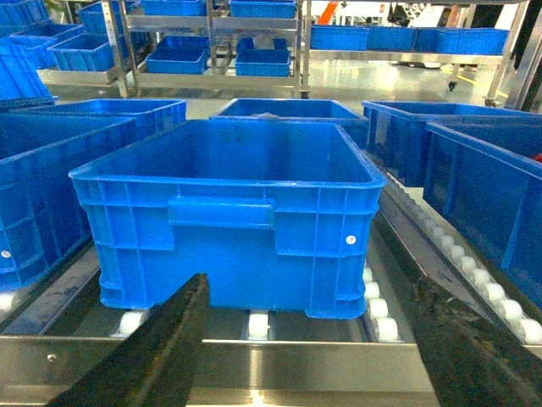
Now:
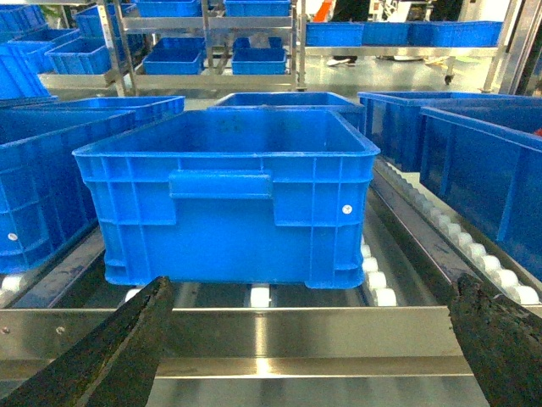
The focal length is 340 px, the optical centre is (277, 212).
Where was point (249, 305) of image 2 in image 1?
[247, 332]
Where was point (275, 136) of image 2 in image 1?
[278, 148]
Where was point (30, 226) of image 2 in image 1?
[25, 243]
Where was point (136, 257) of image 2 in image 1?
[133, 280]
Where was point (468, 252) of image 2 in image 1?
[472, 278]
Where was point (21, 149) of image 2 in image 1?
[17, 165]
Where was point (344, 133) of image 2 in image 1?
[348, 153]
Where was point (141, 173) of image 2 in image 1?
[139, 197]
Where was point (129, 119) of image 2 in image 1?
[129, 128]
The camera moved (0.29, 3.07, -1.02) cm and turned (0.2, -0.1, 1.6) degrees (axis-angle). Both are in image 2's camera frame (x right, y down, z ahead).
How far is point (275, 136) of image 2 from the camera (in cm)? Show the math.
Same point in image 1: (278, 148)
Lens distortion: small
Without the rotation = (278, 148) rotated by (-0.2, 0.1, -1.6) degrees = (277, 149)
Shift in y = 149 - 136 = 13 px
Pixels from centre = 149 - 212 = -63 px
Depth = (focal length · move down - pixels from centre · move ahead) / shift = (340 · 3.07 - (-63) · (-1.02)) / 13 = (1043.8 - 64.26) / 13 = 979.54 / 13 = 75.3 cm
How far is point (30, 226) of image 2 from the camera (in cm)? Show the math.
Same point in image 1: (25, 243)
Lens distortion: small
Without the rotation = (25, 243) rotated by (-0.2, 0.1, -1.6) degrees = (27, 251)
Shift in y = 251 - 226 = 25 px
Pixels from centre = 251 - 212 = 39 px
Depth = (focal length · move down - pixels from centre · move ahead) / shift = (340 · 3.07 - 39 · (-1.02)) / 25 = (1043.8 - (-39.78)) / 25 = 1083.58 / 25 = 43.3 cm
